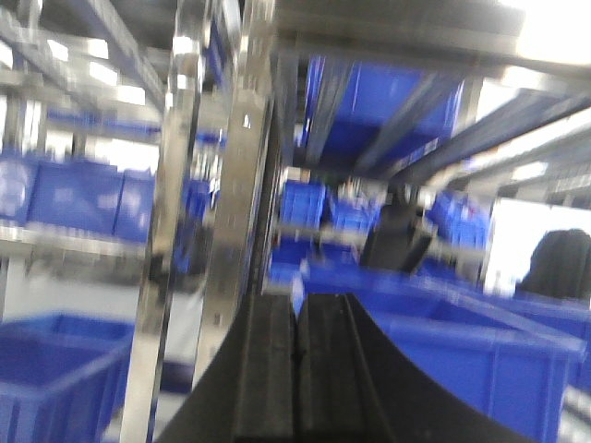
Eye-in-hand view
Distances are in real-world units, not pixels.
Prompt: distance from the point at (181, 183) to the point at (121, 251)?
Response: About 123 millimetres

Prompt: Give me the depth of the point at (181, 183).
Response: About 627 millimetres

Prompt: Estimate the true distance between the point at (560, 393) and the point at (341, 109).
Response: About 567 millimetres

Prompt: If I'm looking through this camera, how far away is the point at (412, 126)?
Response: About 810 millimetres

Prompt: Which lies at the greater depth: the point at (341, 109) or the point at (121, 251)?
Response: The point at (341, 109)

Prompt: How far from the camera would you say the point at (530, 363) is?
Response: About 561 millimetres

